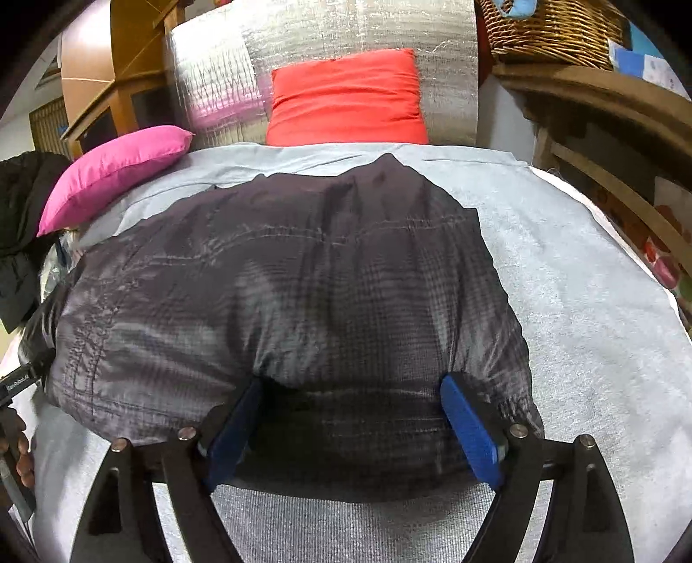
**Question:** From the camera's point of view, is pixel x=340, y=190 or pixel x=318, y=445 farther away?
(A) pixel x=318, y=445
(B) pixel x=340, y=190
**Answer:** (B) pixel x=340, y=190

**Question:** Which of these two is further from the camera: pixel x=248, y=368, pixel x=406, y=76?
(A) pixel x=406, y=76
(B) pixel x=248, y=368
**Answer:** (A) pixel x=406, y=76

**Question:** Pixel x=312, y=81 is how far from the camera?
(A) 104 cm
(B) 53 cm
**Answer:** (B) 53 cm

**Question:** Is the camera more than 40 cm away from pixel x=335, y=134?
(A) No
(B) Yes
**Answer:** (B) Yes

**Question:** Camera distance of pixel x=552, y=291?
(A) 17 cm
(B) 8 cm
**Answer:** (A) 17 cm

